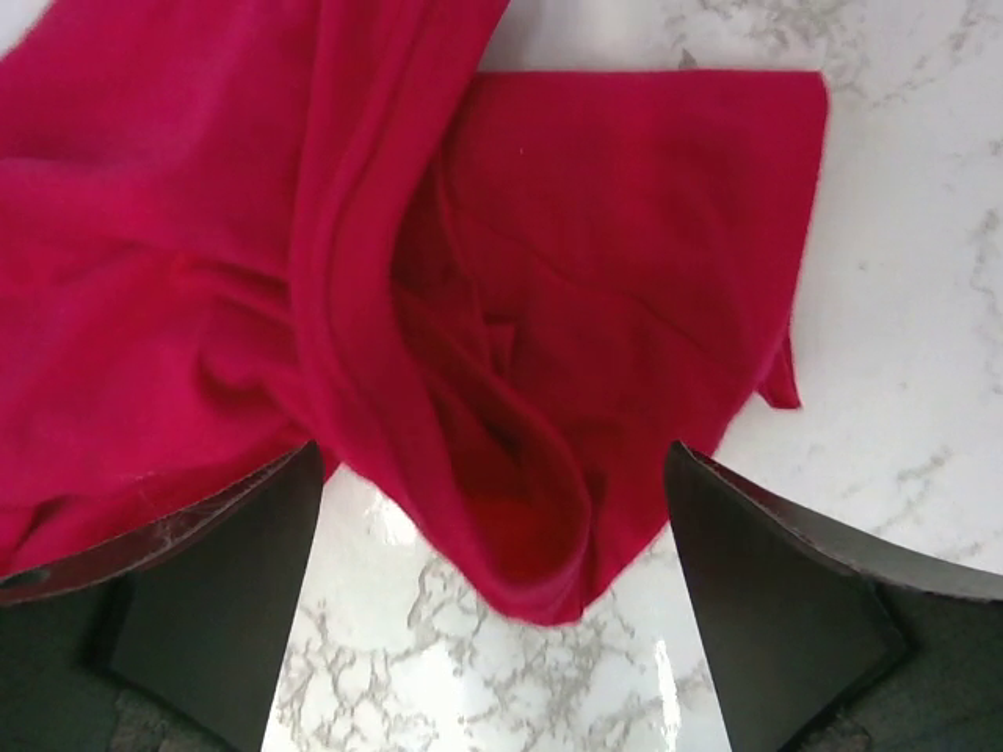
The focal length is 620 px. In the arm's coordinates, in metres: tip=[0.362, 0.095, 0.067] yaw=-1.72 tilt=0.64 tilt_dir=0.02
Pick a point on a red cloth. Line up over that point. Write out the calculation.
Red cloth: at (290, 231)
Where the gripper would land: (505, 418)
Error right in the image: about -0.061 m
Error up in the image: about 0.055 m
Image right, in the arm's axes = (cos(yaw), sin(yaw)) = (cos(-1.72), sin(-1.72)) = (-0.149, -0.989)
Image up, in the arm's axes = (-sin(yaw), cos(yaw)) = (0.989, -0.149)
Move = error right * image right + error up * image up = -0.061 * (-0.149, -0.989) + 0.055 * (0.989, -0.149) = (0.063, 0.052) m
Goal = tip + move = (0.362, 0.095) + (0.063, 0.052) = (0.425, 0.147) m
Distance to move = sqrt(0.063^2 + 0.052^2) = 0.082 m
Lined up before moving (within 0.02 m)? 0.082 >= 0.02, so no
